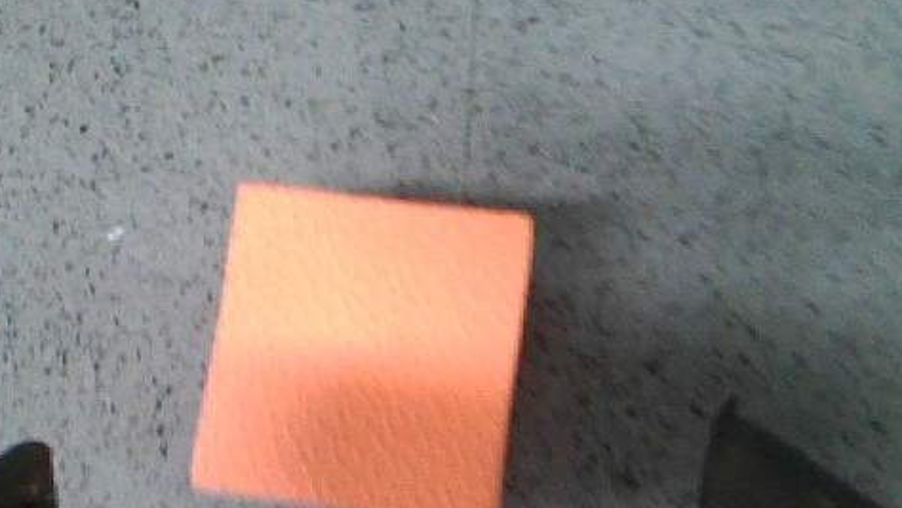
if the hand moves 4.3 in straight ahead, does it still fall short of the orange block No.
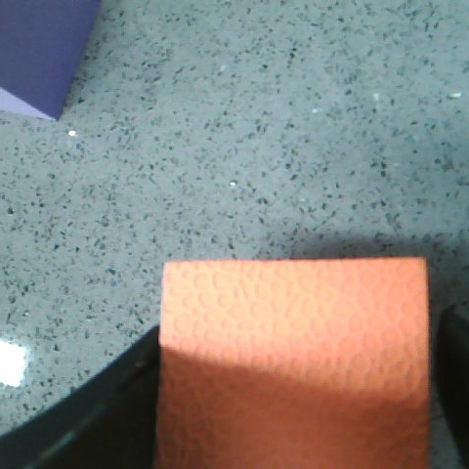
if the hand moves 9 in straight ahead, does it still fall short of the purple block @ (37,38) No.
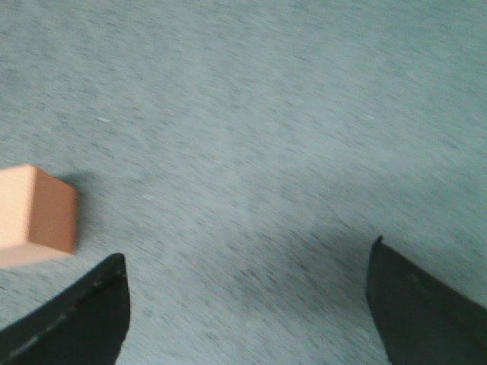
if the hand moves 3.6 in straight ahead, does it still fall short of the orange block Yes.
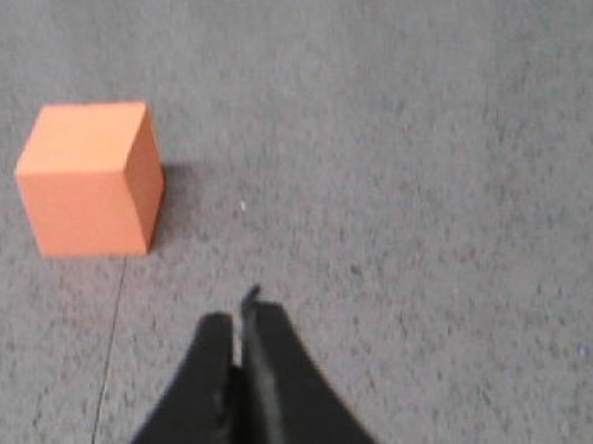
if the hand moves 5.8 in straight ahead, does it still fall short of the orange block Yes.
